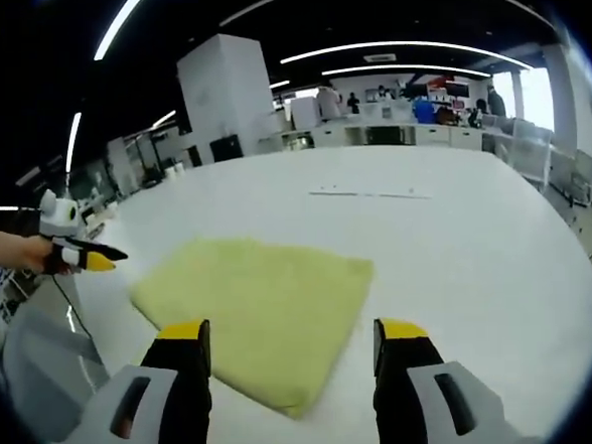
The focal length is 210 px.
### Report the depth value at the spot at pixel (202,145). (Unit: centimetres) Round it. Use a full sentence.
The spot at pixel (202,145) lies at roughly 310 cm from the camera.

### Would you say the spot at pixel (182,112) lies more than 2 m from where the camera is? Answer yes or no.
Yes.

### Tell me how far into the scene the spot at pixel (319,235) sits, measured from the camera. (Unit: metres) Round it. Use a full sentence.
Relative to the camera, the spot at pixel (319,235) sits at a depth of 0.38 m.

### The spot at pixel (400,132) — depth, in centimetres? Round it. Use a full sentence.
In this image, the depth of the spot at pixel (400,132) is roughly 274 cm.

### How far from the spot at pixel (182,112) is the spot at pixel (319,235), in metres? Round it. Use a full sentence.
Measured point to point, the spot at pixel (319,235) and the spot at pixel (182,112) are 3.75 m apart.

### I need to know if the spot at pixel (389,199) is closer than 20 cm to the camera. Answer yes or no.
No.

